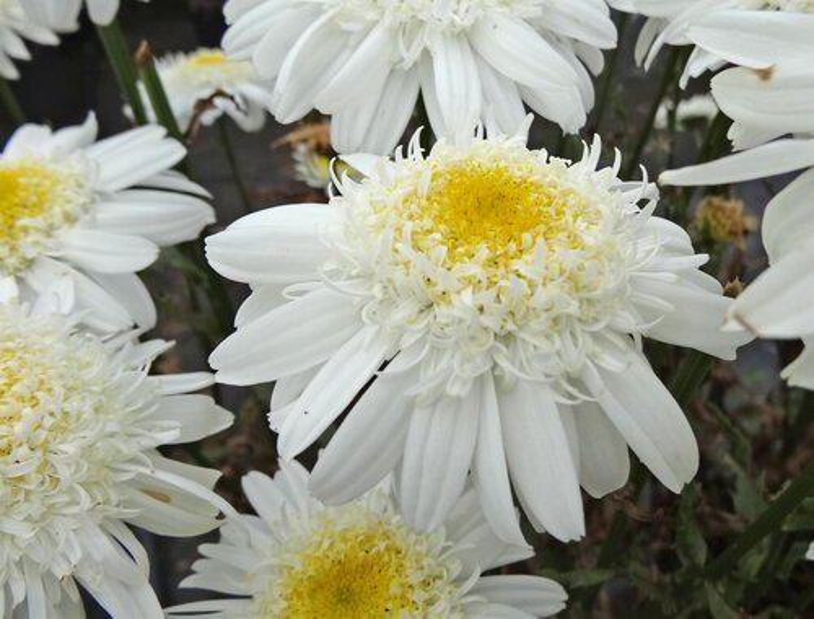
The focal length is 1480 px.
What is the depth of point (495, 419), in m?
0.229
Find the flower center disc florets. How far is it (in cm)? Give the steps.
Location: (490, 250)
Endpoints: (344, 233), (634, 263)
Apparent size = sqrt((634 - 344)^2 + (263 - 233)^2) = 292 px
Physical size ≈ 4.6 cm
Distance from the camera = focal length * physical size / apparent size = 1480 * 4.6 / 292 = 23.3 cm
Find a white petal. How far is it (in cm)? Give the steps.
Location: (541, 458)
Endpoints: (518, 380), (567, 539)
Apparent size = sqrt((567 - 518)^2 + (539 - 380)^2) = 166 px
Physical size ≈ 2.6 cm
Distance from the camera = focal length * physical size / apparent size = 1480 * 2.6 / 166 = 23.2 cm
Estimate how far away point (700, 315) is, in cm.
23.6
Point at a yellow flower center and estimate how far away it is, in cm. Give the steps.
Location: (500, 210)
Endpoints: (406, 204), (598, 217)
Apparent size = sqrt((598 - 406)^2 + (217 - 204)^2) = 192 px
Physical size ≈ 3.1 cm
Distance from the camera = focal length * physical size / apparent size = 1480 * 3.1 / 192 = 23.9 cm
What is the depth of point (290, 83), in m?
0.285
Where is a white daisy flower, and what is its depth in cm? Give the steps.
Location: (471, 328)
Endpoints: (241, 308), (730, 352)
Apparent size = sqrt((730 - 241)^2 + (352 - 308)^2) = 491 px
Physical size ≈ 7.7 cm
Distance from the camera = focal length * physical size / apparent size = 1480 * 7.7 / 491 = 23.2 cm
